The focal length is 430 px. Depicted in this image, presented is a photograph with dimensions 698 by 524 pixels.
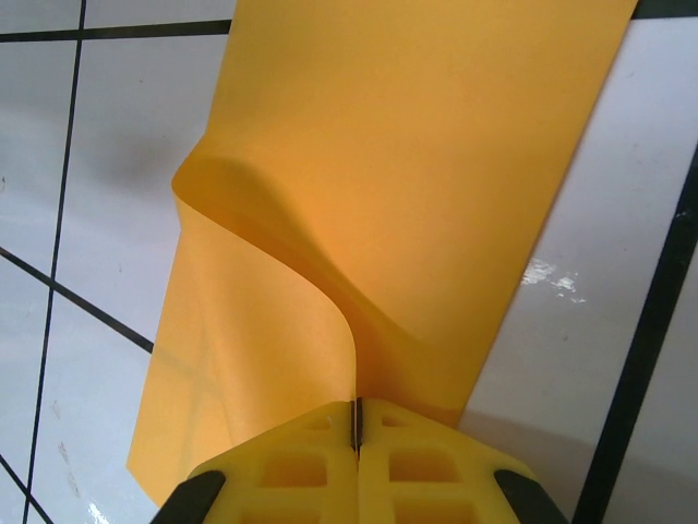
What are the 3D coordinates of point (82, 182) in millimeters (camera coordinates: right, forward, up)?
(-103, 165, 32)

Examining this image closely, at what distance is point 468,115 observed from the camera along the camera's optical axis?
0.270ft

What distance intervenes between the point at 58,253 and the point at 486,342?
176 mm

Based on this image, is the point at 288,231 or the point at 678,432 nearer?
the point at 678,432

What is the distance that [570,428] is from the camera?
7.4 cm

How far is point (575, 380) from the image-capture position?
0.240 ft

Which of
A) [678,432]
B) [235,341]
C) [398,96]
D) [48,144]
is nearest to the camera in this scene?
[678,432]

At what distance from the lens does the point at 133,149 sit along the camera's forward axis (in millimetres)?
145

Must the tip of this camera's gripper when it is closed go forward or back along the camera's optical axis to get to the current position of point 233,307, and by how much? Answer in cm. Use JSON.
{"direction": "forward", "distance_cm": 2.0}

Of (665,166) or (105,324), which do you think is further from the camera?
(105,324)

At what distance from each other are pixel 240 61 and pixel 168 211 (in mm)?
51

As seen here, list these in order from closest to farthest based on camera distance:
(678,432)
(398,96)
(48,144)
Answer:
(678,432), (398,96), (48,144)

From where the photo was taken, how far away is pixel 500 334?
80mm

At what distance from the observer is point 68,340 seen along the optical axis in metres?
0.173

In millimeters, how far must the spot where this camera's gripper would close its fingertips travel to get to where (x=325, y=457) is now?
26

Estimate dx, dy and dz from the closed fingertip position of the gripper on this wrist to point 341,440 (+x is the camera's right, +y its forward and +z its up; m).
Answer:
(-0.003, -0.021, 0.005)

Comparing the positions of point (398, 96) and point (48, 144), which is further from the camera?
point (48, 144)

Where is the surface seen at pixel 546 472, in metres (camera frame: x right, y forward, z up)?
(0.035, 0.076, -0.036)

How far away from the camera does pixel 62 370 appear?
0.578 ft

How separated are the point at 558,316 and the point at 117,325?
0.468 ft

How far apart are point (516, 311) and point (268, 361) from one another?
6.1 centimetres

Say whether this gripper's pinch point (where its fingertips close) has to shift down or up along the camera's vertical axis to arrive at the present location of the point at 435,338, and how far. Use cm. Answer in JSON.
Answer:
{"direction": "up", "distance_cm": 2.0}

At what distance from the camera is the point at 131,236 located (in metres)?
0.147

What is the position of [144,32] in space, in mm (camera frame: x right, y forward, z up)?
(-68, 141, 78)

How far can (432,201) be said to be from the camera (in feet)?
0.283

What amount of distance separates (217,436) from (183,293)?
0.043 meters

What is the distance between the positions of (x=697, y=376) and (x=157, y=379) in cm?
13.8
